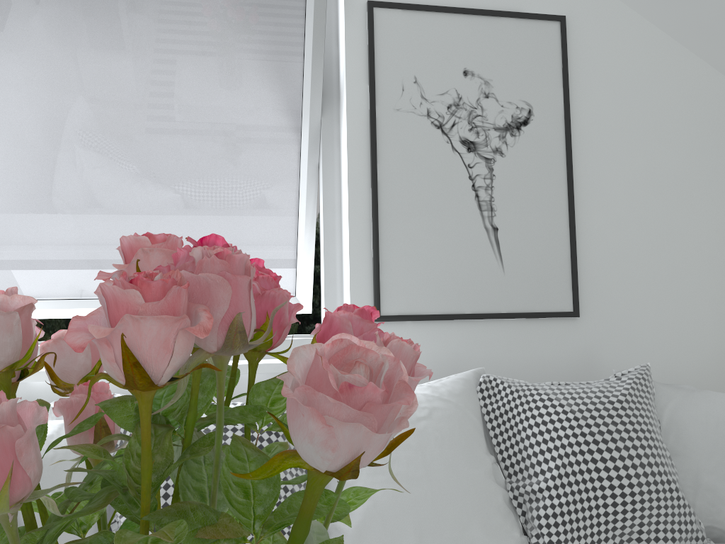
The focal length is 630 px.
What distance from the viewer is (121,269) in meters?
0.43

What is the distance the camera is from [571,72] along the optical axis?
224cm

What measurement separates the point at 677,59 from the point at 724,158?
407 mm

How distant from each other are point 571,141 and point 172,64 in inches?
54.4

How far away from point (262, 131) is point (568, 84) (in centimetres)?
109

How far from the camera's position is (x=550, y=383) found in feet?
5.89

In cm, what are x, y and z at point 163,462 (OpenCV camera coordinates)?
(-12, 11, 37)

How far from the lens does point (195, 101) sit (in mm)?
2125

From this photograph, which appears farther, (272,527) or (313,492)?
(272,527)

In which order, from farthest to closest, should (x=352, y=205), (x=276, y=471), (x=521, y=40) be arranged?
(x=521, y=40)
(x=352, y=205)
(x=276, y=471)

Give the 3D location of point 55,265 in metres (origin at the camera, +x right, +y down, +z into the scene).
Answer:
(-1.12, -0.02, 2.29)

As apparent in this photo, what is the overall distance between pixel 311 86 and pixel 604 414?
1382 millimetres

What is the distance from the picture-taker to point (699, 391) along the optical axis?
70.6 inches

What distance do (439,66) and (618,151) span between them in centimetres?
72

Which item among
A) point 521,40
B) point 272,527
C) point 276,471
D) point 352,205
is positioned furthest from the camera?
point 521,40

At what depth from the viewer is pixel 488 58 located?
7.13 ft

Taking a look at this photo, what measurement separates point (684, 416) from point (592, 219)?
76cm

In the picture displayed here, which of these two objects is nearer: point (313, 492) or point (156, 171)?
point (313, 492)

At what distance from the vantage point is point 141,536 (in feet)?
0.93

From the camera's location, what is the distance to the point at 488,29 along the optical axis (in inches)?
85.9

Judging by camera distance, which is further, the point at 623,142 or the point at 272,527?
the point at 623,142

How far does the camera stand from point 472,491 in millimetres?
1475

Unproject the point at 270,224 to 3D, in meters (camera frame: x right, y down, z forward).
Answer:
(-0.35, -0.18, 2.36)
